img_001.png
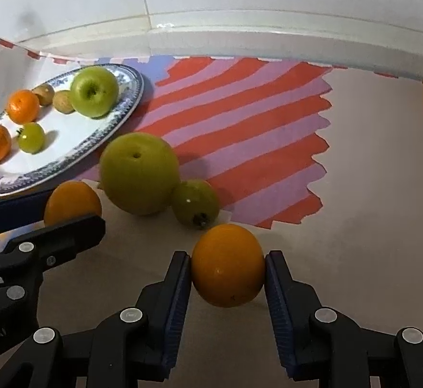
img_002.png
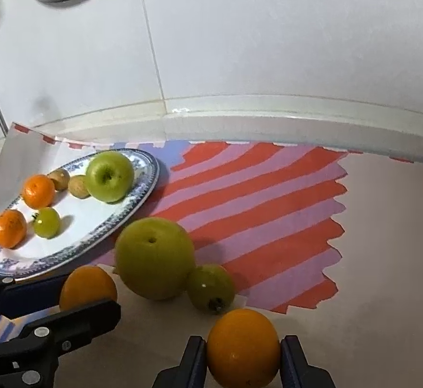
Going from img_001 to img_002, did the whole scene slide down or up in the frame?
down
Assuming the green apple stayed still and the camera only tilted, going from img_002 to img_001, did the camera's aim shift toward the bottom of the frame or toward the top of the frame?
toward the bottom of the frame
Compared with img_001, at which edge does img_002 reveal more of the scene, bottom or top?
top
